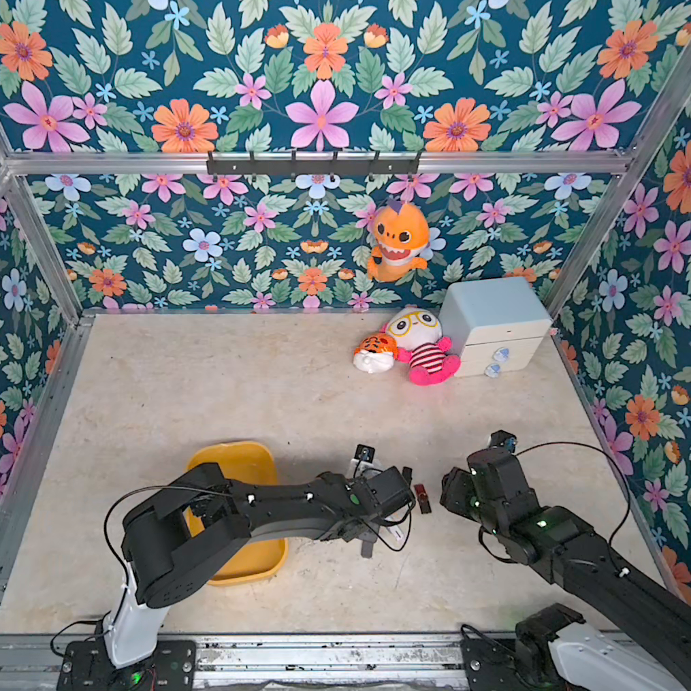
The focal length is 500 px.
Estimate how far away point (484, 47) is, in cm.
81.0
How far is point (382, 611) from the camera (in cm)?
80.7
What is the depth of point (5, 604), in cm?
81.8
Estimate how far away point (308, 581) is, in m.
0.837
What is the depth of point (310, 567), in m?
0.850
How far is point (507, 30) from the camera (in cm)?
79.5
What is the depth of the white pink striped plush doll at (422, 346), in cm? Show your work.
Opposite edges: (401, 308), (444, 385)
Real size ≈ 19.4 cm
Apparent size = √((444 - 401)² + (385 - 308)²) = 88 px
Distance = focal length · real size / apparent size = 500 · 19.4 / 88 = 110.2 cm
